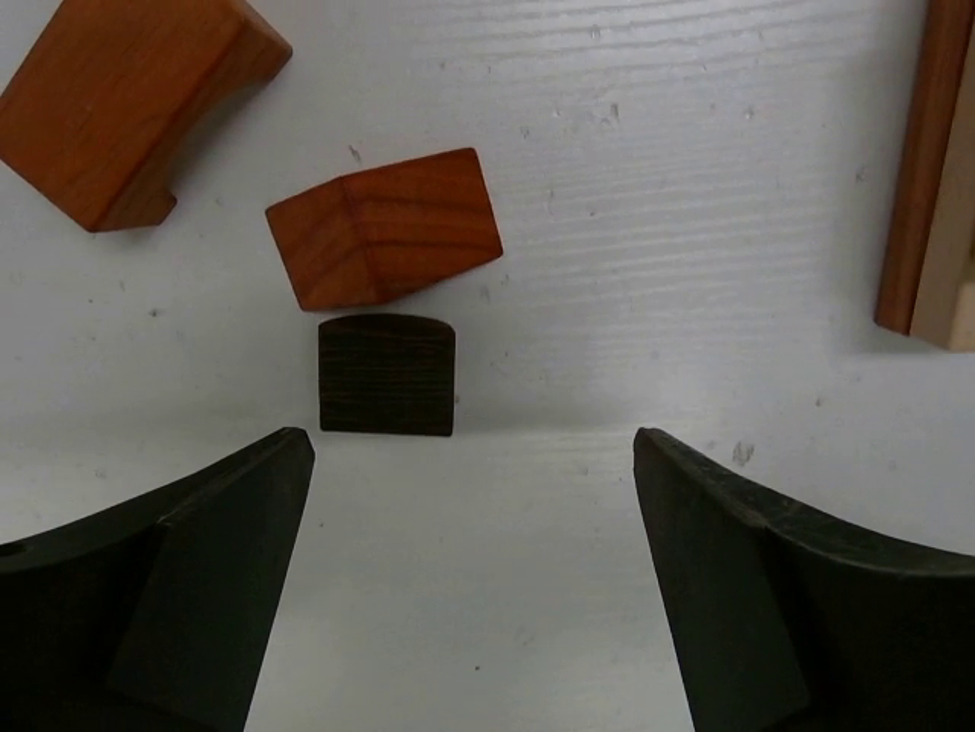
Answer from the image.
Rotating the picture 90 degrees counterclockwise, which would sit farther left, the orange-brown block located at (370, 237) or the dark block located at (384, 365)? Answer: the orange-brown block
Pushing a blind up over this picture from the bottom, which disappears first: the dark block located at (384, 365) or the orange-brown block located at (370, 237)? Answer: the dark block
